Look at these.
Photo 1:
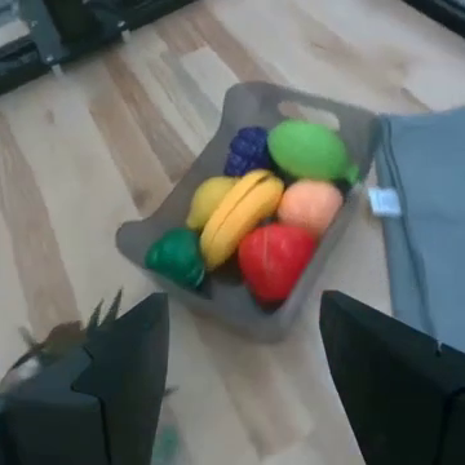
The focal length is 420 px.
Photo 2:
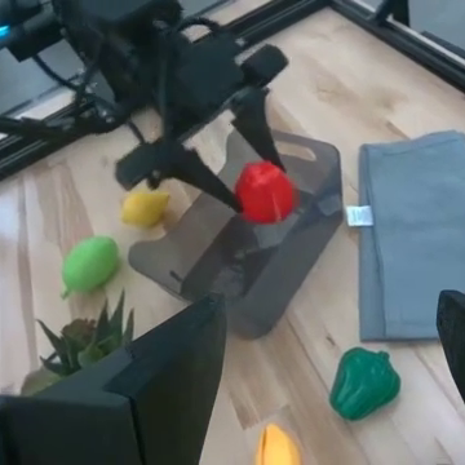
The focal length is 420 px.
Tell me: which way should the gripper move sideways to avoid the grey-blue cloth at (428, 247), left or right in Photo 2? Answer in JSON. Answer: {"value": "left"}
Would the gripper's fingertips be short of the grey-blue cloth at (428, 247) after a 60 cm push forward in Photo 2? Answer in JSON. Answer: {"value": false}
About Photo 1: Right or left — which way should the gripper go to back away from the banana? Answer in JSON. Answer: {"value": "left"}
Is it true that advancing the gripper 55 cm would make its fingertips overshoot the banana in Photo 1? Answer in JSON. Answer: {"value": true}
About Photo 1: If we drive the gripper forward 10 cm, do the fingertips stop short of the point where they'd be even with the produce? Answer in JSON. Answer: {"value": true}
